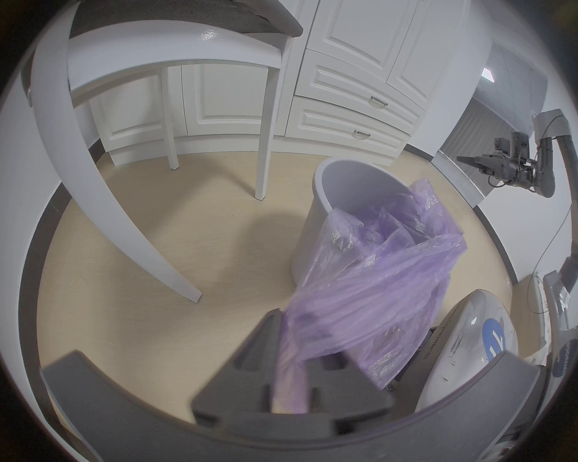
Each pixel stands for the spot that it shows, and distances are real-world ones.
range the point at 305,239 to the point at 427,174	70.3 in
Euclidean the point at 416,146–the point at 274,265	90.8 in
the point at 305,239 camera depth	9.7 in
